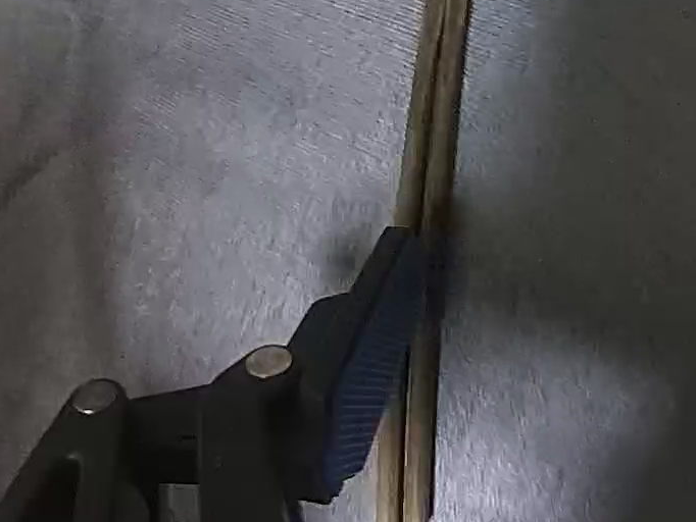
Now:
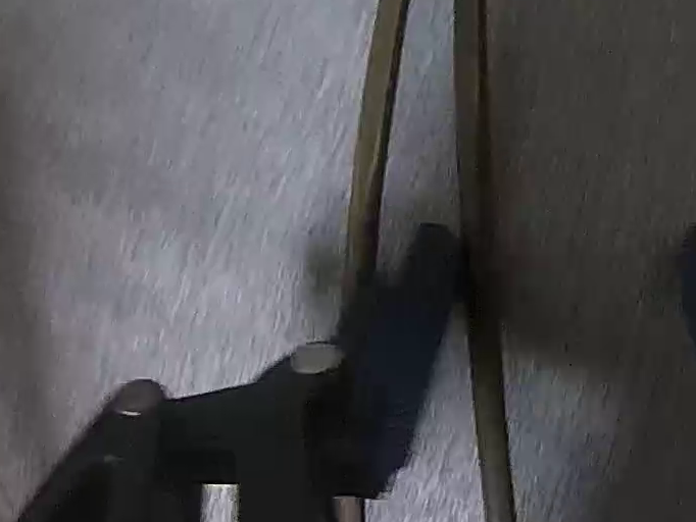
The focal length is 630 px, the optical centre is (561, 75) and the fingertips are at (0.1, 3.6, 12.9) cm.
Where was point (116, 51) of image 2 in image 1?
out of view
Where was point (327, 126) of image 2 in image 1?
[412, 12]
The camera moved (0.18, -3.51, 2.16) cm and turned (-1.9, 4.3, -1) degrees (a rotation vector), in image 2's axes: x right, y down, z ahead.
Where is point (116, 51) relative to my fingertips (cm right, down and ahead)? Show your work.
Match in image 1: out of view, so can't triangulate
Estimated depth ≈ 14.9 cm
Right of the camera ≈ -12.9 cm
Down from the camera ≈ -0.7 cm
From the fingertips = (right, down, depth) - fingertips = (-12.9, -0.7, 14.9) - (0.1, 3.6, 12.9) = (-13.0, -4.3, 2.0) cm
Would the fingertips close on that exact spot? no
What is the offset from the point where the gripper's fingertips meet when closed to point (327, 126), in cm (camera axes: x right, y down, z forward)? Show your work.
Match in image 1: (412, 12)
Lens distortion: small
Without the rotation = (412, 12) rotated by (1.9, -4.3, 1) degrees = (362, -14)
Parallax in y = -14 - 126 = -140 px
Pixels from centre = -14 - 75 = -89 px
Depth = (focal length × move down - pixels from centre × move ahead) / parallax = (630 × (-3.51) - (-89) × 2.16) / (-140) = (-2211.3 - (-192.24)) / (-140) = -2019.06 / (-140) = 14.4 cm
Right of the camera ≈ -5.7 cm
Down from the camera ≈ 1.2 cm
From the fingertips = (right, down, depth) - fingertips = (-5.7, 1.2, 14.4) - (0.1, 3.6, 12.9) = (-5.8, -2.4, 1.5) cm
Would the fingertips close on that exact spot? no
